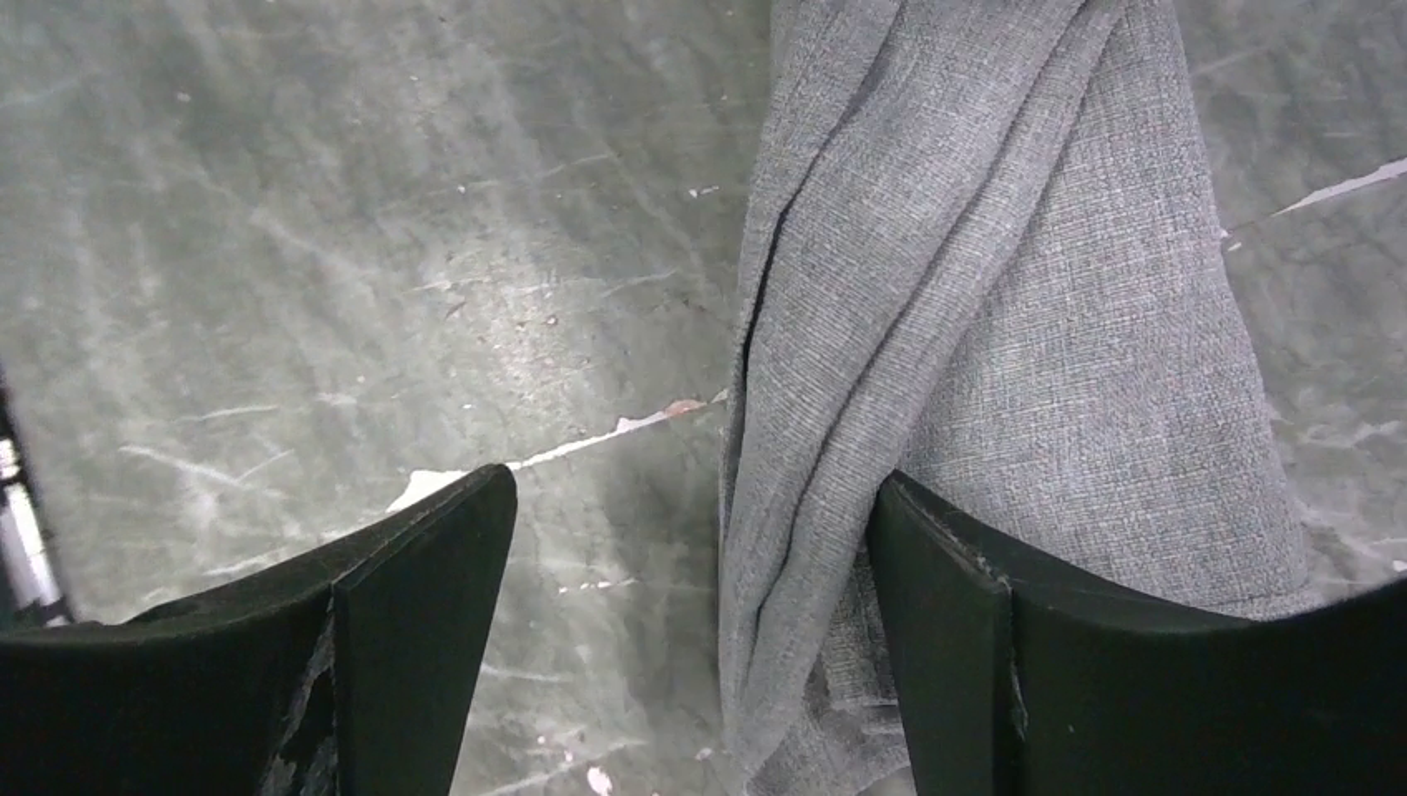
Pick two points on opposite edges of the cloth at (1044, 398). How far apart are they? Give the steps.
Actual span ≈ 10.7 cm
Endpoints: (732, 398), (1263, 398)
Apparent span = 1263 - 732 = 531 px
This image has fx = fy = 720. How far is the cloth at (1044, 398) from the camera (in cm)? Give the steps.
Depth = focal length * actual span / apparent span = 720 * 10.7 / 531 = 14.5 cm
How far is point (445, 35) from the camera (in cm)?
18.4
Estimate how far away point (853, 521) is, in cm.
13.6
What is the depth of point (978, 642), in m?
0.086
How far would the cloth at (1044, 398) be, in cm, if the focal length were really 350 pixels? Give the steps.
Depth = focal length * actual span / apparent span = 350 * 10.7 / 531 = 7.1 cm
